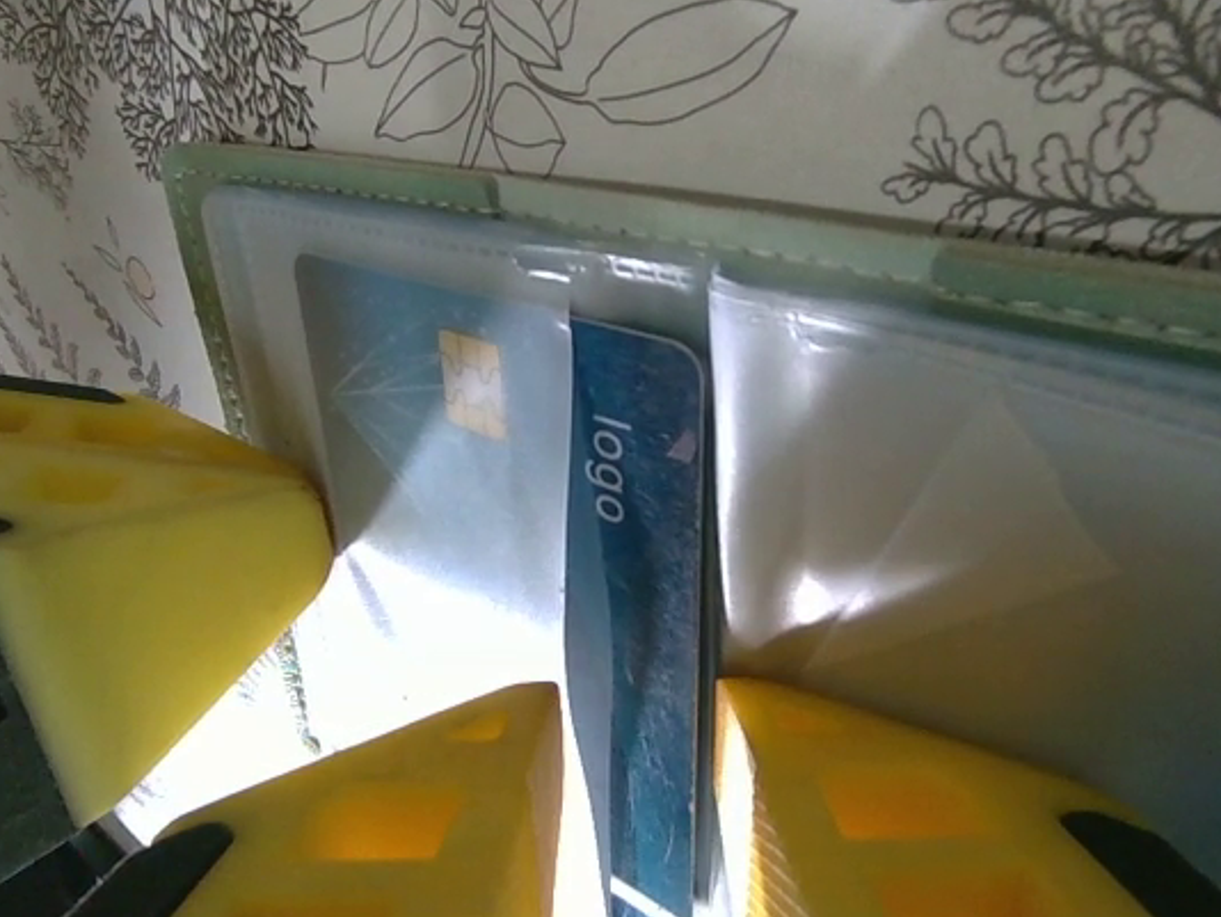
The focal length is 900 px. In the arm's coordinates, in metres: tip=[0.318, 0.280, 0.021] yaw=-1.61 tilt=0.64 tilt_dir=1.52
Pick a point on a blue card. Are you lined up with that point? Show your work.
Blue card: at (632, 520)
Going straight down, the gripper lands at: (663, 700)
Offset right in the picture ≈ -0.004 m
Offset up in the picture ≈ 0.021 m
Picture right, in the arm's axes = (cos(yaw), sin(yaw)) = (cos(-1.61), sin(-1.61)) = (-0.039, -0.999)
Picture up, in the arm's axes = (-sin(yaw), cos(yaw)) = (0.999, -0.039)
Move = offset right × picture right + offset up × picture up = -0.004 × (-0.039, -0.999) + 0.021 × (0.999, -0.039) = (0.021, 0.003) m
Target = tip + move = (0.318, 0.280) + (0.021, 0.003) = (0.339, 0.283) m
Distance to move = √(0.021² + 0.003²) = 0.021 m
Lined up (within 0.02 m)? 0.021 ≥ 0.02, so no
